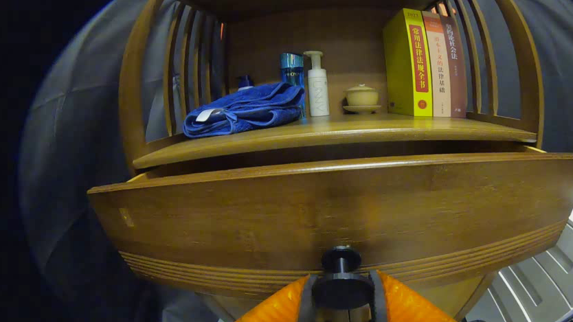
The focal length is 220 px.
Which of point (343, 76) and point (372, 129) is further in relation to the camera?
point (343, 76)

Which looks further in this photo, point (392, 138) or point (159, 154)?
point (159, 154)

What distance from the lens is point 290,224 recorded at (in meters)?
0.16

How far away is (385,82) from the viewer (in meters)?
0.50

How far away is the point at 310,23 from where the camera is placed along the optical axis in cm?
51.0

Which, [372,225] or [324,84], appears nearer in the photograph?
[372,225]

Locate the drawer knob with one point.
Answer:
(341, 280)

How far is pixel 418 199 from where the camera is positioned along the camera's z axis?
13.7 centimetres

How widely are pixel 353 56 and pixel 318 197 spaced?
51.3 cm

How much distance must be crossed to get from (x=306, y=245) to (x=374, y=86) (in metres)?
0.50

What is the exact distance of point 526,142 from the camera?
0.16 meters

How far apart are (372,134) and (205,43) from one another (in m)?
0.50

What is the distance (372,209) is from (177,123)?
38.6 cm

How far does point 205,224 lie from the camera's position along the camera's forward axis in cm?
17.0

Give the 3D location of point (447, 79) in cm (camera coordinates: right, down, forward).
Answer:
(28.8, -19.6, 32.4)

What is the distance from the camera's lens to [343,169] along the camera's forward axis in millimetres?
145

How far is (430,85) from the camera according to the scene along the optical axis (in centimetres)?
33.7

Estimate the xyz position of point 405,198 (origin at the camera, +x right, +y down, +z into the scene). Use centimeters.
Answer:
(8.2, 2.9, 13.9)

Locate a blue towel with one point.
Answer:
[244,110]
